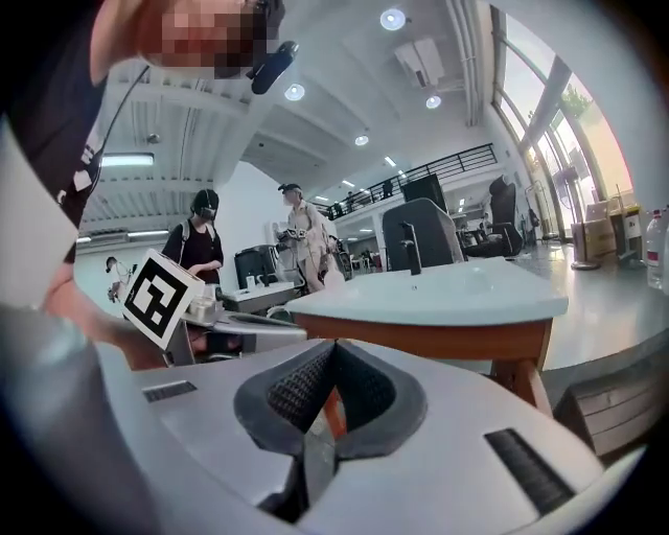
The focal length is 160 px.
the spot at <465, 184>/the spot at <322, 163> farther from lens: the spot at <322, 163>
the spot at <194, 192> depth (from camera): 2.4 m
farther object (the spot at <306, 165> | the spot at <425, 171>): the spot at <306, 165>
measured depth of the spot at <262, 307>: 0.9 m
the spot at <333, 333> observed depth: 0.4 m
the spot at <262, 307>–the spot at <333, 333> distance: 0.7 m
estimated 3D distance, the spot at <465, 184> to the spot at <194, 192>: 7.5 m
